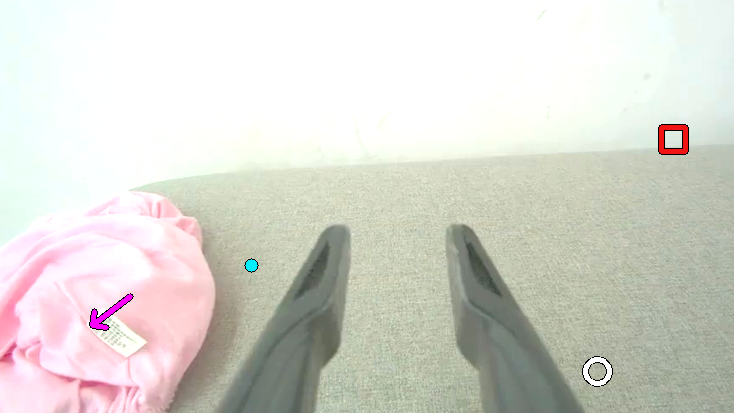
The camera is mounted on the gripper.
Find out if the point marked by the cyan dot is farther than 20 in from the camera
No.
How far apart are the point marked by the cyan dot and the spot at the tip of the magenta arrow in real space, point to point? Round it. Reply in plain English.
It's about 5 in.
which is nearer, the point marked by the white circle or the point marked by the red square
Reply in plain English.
The closer one is the point marked by the white circle.
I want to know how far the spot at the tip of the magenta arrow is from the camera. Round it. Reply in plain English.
Close to 9 in.
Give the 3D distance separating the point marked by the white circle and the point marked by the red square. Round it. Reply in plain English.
About 20 in, straight-line.
